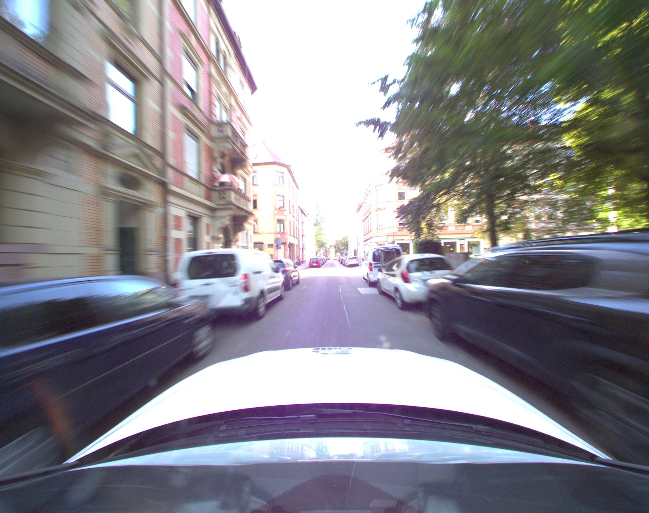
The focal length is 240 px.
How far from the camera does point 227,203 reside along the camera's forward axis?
1256 cm

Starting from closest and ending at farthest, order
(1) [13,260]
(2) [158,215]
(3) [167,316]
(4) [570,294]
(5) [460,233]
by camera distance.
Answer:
(4) [570,294] < (3) [167,316] < (1) [13,260] < (2) [158,215] < (5) [460,233]

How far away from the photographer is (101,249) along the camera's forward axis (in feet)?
21.7

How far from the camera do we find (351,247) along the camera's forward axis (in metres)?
70.8

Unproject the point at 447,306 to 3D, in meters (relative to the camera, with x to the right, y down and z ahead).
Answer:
(1.95, 0.83, 4.01)

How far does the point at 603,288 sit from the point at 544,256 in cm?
70

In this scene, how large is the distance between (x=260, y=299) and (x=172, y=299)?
9.60 feet

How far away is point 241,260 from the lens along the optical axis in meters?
5.56

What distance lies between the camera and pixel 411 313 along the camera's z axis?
21.0 feet

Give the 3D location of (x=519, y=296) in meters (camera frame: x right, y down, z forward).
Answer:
(2.09, 0.45, 2.65)

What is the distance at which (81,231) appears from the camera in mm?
6018

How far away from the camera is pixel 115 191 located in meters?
7.03

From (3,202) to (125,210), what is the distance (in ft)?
12.2

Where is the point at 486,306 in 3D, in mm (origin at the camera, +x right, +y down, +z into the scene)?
(2069, 667, 3192)

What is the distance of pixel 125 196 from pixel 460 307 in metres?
9.33

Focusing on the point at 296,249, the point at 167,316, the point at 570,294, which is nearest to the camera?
the point at 570,294

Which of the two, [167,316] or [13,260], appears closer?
[167,316]

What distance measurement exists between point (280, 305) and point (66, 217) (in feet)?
18.2

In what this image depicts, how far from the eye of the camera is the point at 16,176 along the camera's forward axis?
15.7ft

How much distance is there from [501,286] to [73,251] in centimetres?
868

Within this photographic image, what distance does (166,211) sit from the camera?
30.1 ft

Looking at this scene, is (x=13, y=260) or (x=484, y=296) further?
(x=13, y=260)
